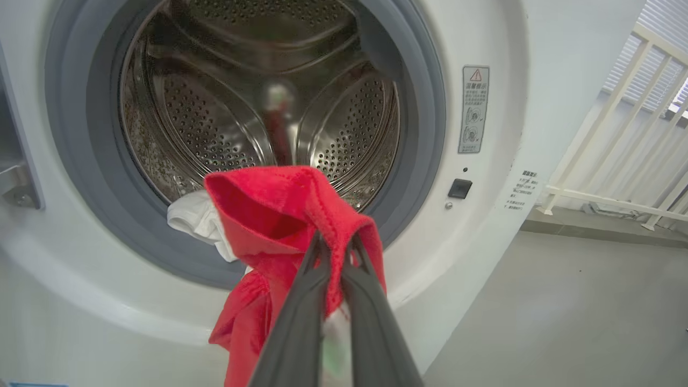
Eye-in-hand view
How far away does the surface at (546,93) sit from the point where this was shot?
About 234 millimetres
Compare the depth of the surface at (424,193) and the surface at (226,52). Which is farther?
The surface at (226,52)
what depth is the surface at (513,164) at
About 267 millimetres
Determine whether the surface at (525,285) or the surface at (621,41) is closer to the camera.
The surface at (621,41)
